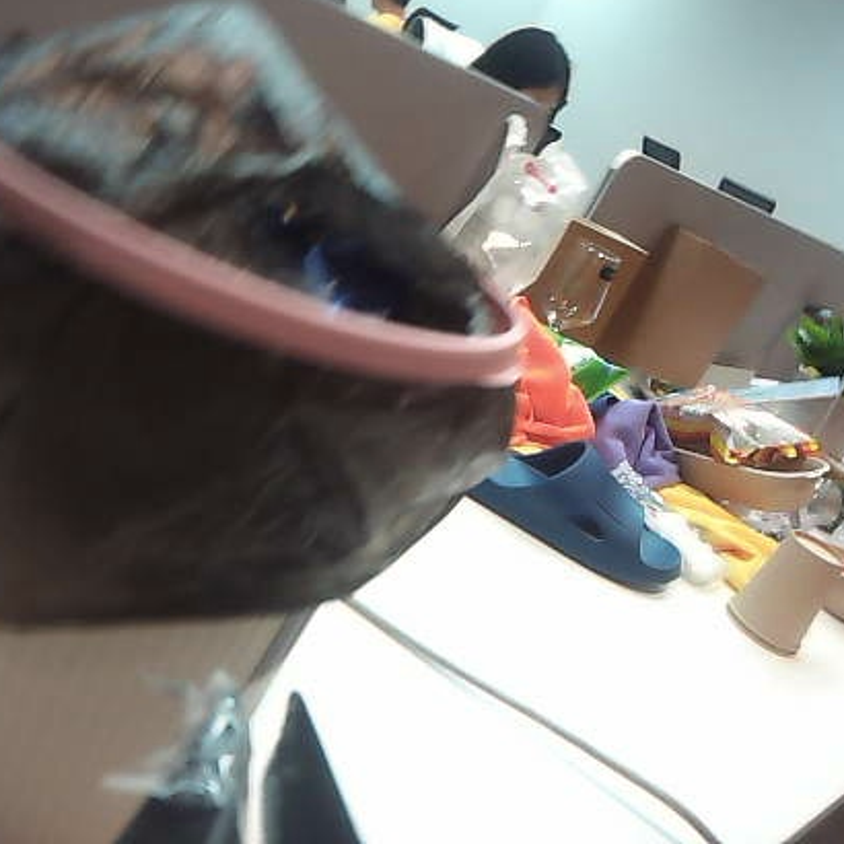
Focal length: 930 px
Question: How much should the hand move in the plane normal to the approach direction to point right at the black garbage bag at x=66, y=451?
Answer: left by 3.0 in / down by 3.2 in

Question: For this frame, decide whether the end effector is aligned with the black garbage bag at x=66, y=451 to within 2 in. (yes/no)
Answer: no

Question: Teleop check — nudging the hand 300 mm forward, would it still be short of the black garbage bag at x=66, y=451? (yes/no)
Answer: no

